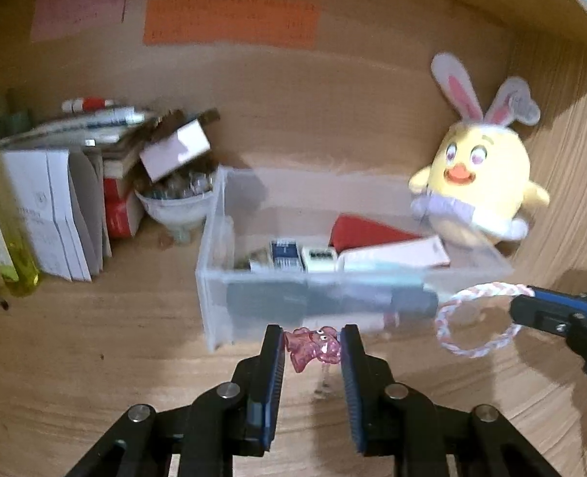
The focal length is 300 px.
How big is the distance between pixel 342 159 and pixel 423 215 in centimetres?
13.7

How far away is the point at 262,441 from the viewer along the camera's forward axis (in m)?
0.062

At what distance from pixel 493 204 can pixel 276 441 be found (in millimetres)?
336

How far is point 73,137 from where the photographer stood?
200 mm

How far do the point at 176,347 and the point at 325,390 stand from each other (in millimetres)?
117

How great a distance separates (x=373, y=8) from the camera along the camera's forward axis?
28.8 cm

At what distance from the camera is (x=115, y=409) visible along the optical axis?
15.3 cm

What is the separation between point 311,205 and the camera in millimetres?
326

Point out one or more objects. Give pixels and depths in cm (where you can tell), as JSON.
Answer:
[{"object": "clear plastic bin", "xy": [216, 295]}, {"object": "small pink translucent charm", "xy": [314, 347], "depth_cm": 12.1}, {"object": "small bowl", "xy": [174, 208], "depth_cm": 28.7}, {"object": "bracelet", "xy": [474, 315]}]

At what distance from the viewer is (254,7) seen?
271 millimetres

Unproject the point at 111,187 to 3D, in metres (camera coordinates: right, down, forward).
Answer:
(-0.181, -0.054, 0.255)

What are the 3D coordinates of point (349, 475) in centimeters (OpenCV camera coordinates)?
(3.2, 14.4, 13.8)

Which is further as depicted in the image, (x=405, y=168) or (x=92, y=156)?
(x=405, y=168)

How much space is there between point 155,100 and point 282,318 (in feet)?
0.981

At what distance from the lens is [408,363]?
0.703 feet

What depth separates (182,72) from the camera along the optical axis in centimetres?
30.1

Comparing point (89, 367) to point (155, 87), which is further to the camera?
point (155, 87)

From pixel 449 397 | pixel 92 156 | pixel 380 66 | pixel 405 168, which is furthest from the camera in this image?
pixel 405 168
